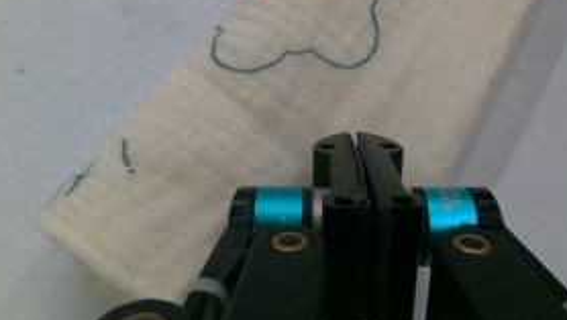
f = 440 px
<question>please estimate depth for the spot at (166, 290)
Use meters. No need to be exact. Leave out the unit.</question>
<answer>0.09</answer>
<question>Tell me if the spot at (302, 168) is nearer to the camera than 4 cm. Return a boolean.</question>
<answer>false</answer>
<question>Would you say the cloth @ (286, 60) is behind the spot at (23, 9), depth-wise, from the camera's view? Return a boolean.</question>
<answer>false</answer>
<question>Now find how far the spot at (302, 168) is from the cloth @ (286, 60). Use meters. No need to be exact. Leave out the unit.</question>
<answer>0.03</answer>
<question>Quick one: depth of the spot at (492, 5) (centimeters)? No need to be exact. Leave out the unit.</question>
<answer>14</answer>
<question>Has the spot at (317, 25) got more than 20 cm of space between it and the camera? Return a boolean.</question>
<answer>false</answer>
